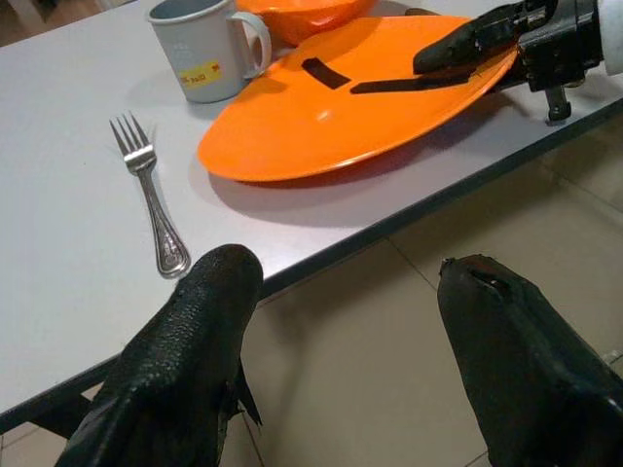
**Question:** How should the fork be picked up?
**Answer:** Grip it by the handle, not the tines.

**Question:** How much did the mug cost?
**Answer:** I can't tell what the mug cost from this photo.

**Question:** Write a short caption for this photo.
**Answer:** A black gripper holds up the edge of an orange plate on a white table, near a fork and a grey mug.

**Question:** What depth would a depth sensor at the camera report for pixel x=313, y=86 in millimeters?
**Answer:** 352 mm

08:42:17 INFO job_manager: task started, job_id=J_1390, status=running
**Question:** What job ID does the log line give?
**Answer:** The log line gives the job ID as J_1390.

